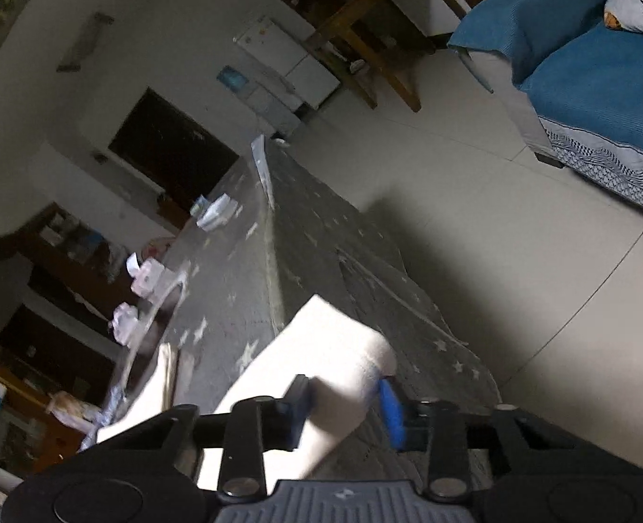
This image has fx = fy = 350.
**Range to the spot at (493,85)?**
84.6 centimeters

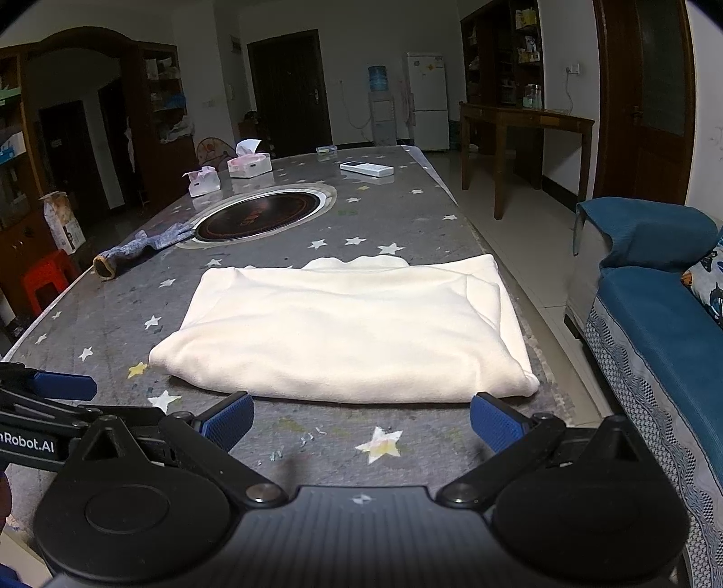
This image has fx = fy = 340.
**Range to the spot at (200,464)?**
6.3 centimeters

